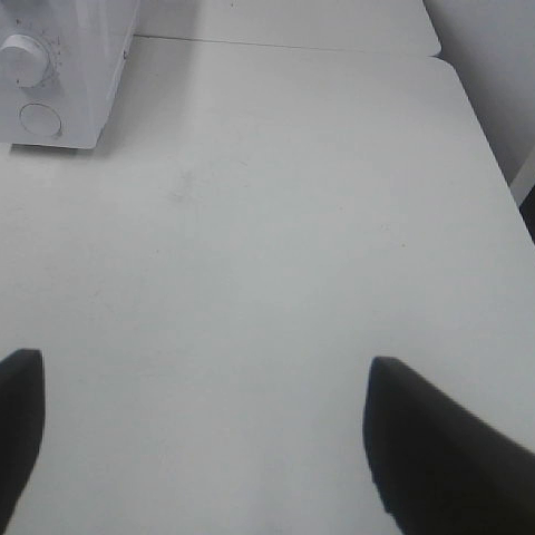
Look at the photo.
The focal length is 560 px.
From the wrist camera's point of view, how high or low is the round button at (39, 119) relative to the gripper's aim? Give it in centimetres.
Answer: Offset is 0.1 cm up.
How far does the hand have to reach forward to get level with the round button at (39, 119)? Give it in centimetres.
Answer: Estimated 40.5 cm.
How big is the sideways gap from the hand to the round button at (39, 119), and which way? Give it in centimetres.
Answer: Roughly 14.5 cm left.
